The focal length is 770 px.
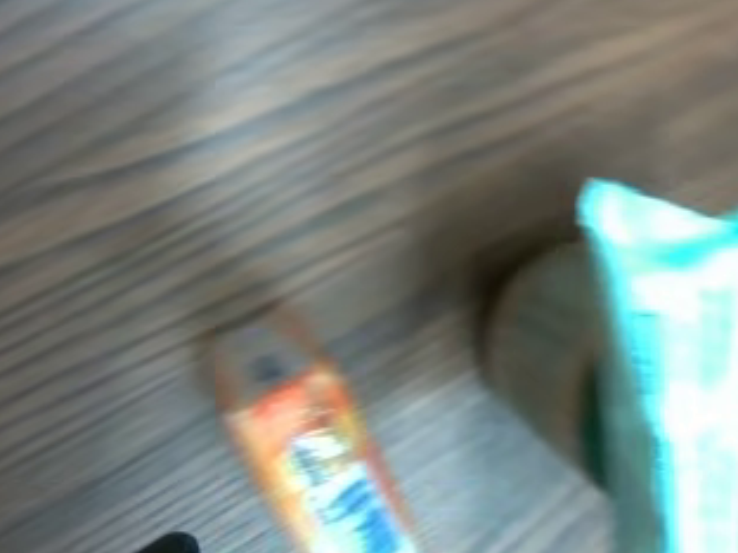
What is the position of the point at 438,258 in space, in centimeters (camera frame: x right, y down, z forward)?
(2.2, -0.5, 23.3)

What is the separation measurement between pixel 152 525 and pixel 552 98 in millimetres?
170

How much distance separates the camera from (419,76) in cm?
21.8

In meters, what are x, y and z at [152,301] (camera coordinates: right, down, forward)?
(-0.055, 0.007, 0.214)

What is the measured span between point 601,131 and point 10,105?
16.0cm

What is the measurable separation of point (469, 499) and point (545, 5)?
16.1cm

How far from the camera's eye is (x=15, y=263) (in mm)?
203

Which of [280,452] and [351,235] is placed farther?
[351,235]

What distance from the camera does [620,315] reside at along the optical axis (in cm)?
13.9

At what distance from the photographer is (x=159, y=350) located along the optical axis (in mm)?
217

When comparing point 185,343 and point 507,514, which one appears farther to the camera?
point 507,514

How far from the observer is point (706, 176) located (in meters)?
0.25

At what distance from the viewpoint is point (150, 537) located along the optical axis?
0.753ft

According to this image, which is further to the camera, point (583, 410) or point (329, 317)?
point (329, 317)

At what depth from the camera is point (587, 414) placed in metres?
0.18

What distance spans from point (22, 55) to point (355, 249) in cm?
9.1

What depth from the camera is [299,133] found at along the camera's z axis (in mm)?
214

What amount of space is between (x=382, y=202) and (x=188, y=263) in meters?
0.05

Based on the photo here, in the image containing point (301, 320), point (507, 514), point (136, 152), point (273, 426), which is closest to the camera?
point (273, 426)

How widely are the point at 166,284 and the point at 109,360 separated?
24 millimetres

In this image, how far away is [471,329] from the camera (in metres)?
0.24

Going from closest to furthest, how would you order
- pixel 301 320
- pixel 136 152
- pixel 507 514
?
1. pixel 136 152
2. pixel 301 320
3. pixel 507 514

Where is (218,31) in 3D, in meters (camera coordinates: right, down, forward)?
(-0.036, -0.060, 0.202)
